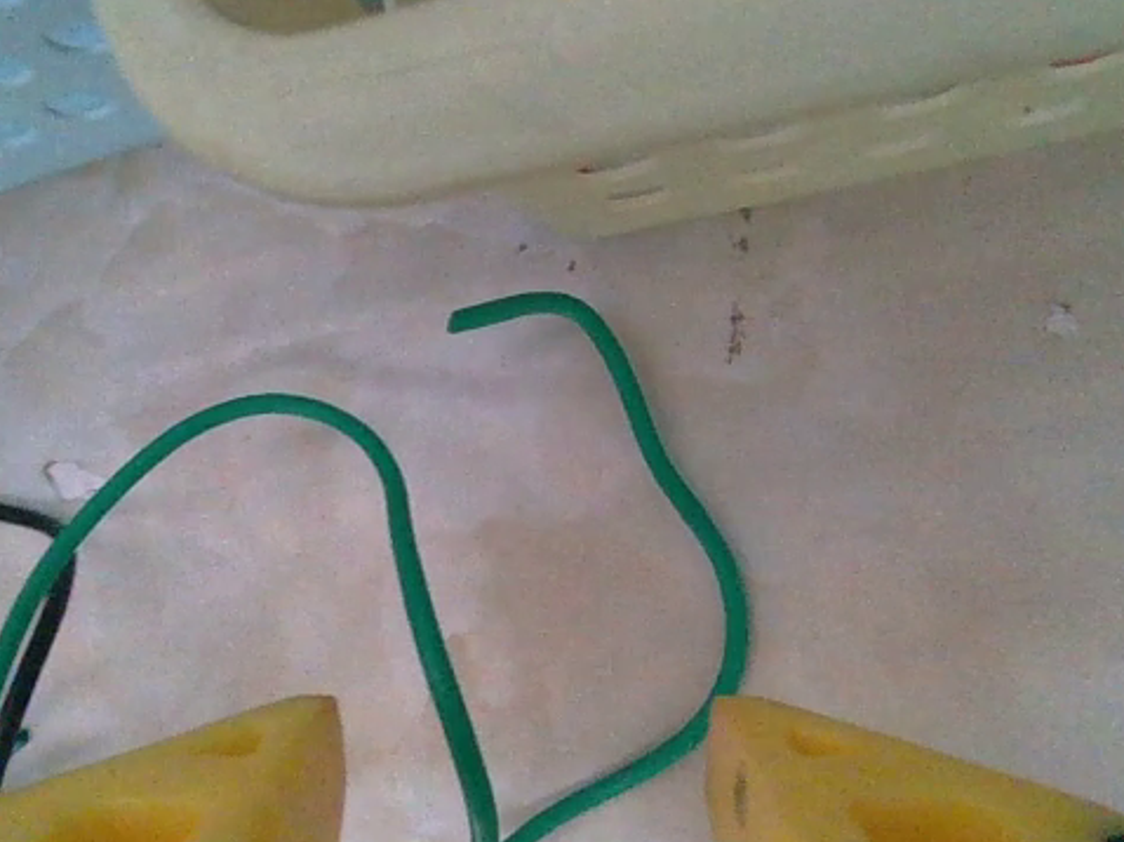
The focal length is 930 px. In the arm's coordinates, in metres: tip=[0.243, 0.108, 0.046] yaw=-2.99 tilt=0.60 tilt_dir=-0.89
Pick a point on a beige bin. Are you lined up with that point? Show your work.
Beige bin: at (784, 71)
Spot straight below the gripper: (612, 659)
Error right in the picture ≈ 0.029 m
Error up in the picture ≈ 0.048 m
Picture right, in the arm's axes = (cos(yaw), sin(yaw)) = (cos(-2.99), sin(-2.99)) = (-0.989, -0.151)
Picture up, in the arm's axes = (-sin(yaw), cos(yaw)) = (0.151, -0.989)
Move = error right * picture right + error up * picture up = 0.029 * (-0.989, -0.151) + 0.048 * (0.151, -0.989) = (-0.021, -0.052) m
Target = tip + move = (0.243, 0.108) + (-0.021, -0.052) = (0.222, 0.056) m
Length of the move = sqrt((-0.021)^2 + (-0.052)^2) = 0.056 m
Lined up (within 0.02 m)? 0.056 >= 0.02, so no
